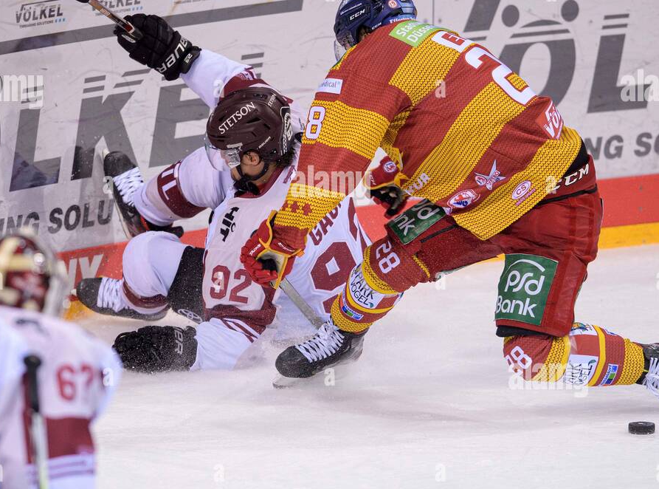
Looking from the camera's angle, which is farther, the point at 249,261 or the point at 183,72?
the point at 183,72

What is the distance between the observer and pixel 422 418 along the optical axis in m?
4.02

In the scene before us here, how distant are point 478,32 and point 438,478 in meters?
3.13

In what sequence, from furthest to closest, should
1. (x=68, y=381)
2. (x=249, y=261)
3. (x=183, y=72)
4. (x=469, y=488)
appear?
(x=183, y=72) > (x=249, y=261) > (x=469, y=488) > (x=68, y=381)

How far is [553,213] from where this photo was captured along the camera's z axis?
12.5 ft

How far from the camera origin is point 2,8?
506cm

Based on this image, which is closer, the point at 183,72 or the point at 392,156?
the point at 392,156

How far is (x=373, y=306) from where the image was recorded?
4.13m

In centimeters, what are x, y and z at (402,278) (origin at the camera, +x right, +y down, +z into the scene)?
(24, 11, 403)

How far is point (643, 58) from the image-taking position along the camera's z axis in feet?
20.4

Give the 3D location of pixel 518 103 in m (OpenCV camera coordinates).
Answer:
(0.58, -0.43, 3.79)

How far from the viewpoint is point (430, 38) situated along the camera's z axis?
381 centimetres

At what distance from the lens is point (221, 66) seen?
4.80 m

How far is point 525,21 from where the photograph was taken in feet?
19.8

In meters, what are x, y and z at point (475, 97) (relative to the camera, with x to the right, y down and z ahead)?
(0.45, -0.45, 3.76)

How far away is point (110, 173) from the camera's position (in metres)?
5.28

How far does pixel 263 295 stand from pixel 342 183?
35.2 inches

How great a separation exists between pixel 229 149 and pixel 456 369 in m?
1.19

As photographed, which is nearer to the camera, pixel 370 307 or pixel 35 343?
pixel 35 343

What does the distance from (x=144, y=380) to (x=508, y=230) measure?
1.43 meters

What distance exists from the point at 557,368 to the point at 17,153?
8.26 feet

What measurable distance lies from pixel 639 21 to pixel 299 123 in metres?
2.46

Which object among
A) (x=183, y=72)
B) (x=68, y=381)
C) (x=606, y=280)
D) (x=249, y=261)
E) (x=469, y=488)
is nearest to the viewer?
(x=68, y=381)
